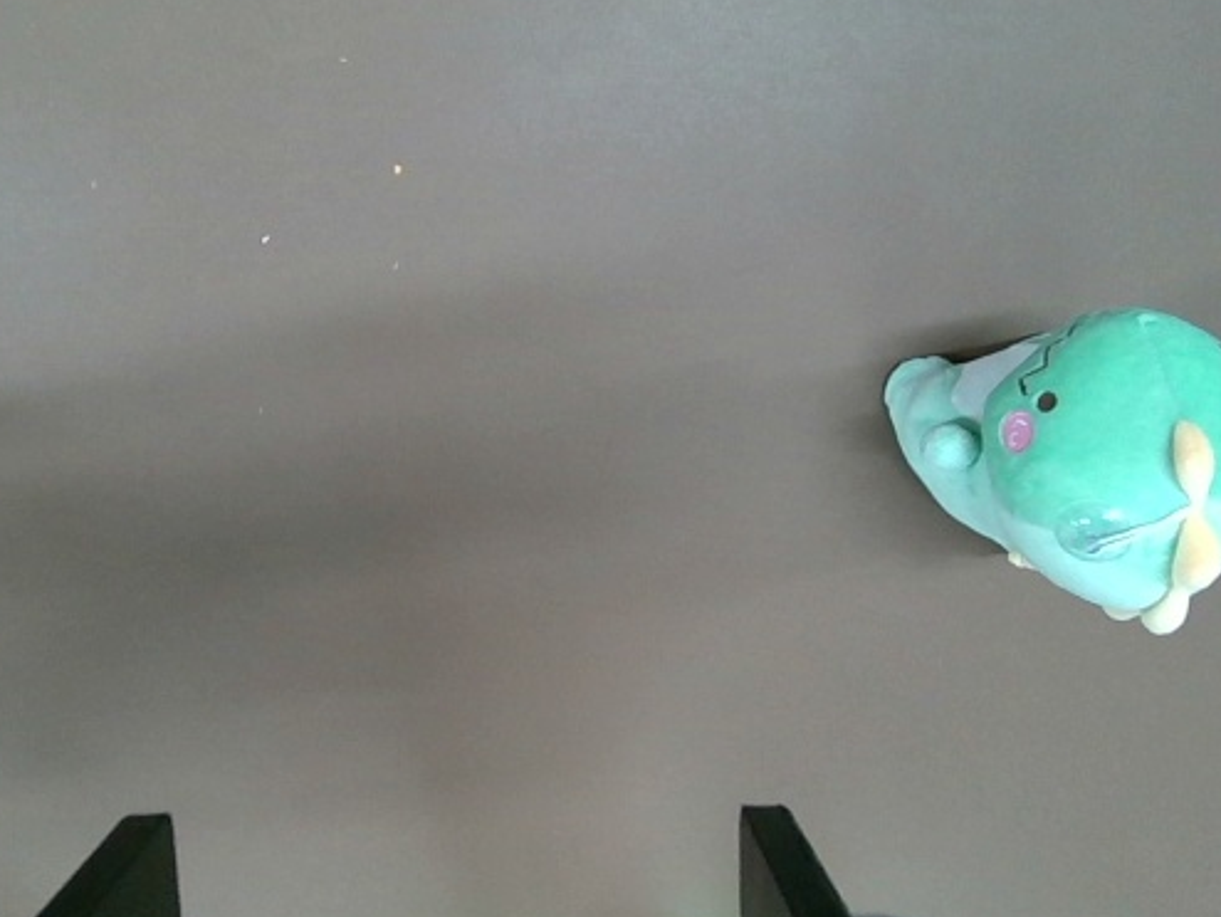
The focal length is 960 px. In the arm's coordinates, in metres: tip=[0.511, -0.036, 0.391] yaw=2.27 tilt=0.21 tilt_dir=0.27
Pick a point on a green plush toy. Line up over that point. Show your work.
Green plush toy: at (1106, 448)
Going straight down, the gripper lands at: (557, 373)
Error right in the image ≈ 0.214 m
Error up in the image ≈ 0.006 m (measured in the arm's xy plane; from this camera angle, the point appears below the landing spot)
Image right, in the arm's axes = (cos(yaw), sin(yaw)) = (cos(2.27), sin(2.27)) = (-0.644, 0.765)
Image up, in the arm's axes = (-sin(yaw), cos(yaw)) = (-0.765, -0.644)
Move = error right × image right + error up × image up = 0.214 × (-0.644, 0.765) + 0.006 × (-0.765, -0.644) = (-0.142, 0.160) m
Target = tip + move = (0.511, -0.036) + (-0.142, 0.160) = (0.369, 0.124) m
Length of the move = √((-0.142)² + 0.160²) = 0.214 m
Lined up already (within 0.02 m)? 0.214 ≥ 0.02, so no
